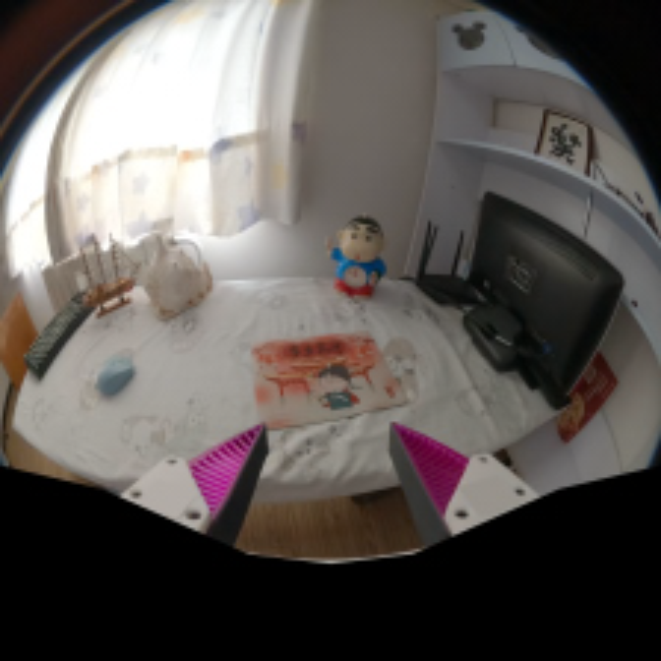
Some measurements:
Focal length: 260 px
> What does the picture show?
A fisheye view of a gripper with magenta-lined fingers facing a table by a curtained window, with a cartoon figure, a model ship, a printed mat and a monitor on it.
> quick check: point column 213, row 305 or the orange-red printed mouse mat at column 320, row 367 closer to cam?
The orange-red printed mouse mat at column 320, row 367.
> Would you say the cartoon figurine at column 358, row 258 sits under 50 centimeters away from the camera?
No.
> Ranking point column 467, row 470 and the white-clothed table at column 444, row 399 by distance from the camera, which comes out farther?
The white-clothed table at column 444, row 399.
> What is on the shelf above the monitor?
A framed piece with dark characters
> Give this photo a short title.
Gripper over a cluttered desk
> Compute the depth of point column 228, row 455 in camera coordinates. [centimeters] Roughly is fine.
Approx. 11 centimeters.
